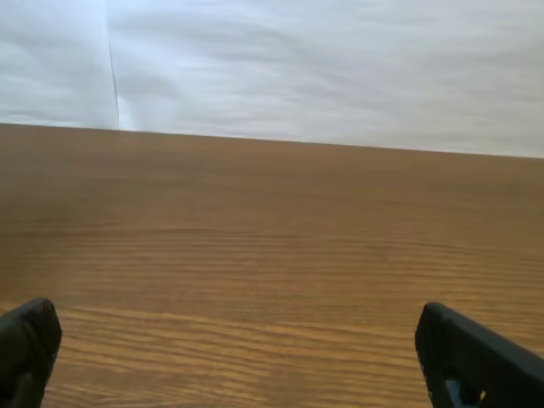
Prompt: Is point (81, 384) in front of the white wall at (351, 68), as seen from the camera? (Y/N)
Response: Y.

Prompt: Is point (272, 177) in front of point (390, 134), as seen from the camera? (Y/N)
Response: Y.

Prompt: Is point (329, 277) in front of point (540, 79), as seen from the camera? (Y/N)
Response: Y.

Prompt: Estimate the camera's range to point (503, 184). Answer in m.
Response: 0.570

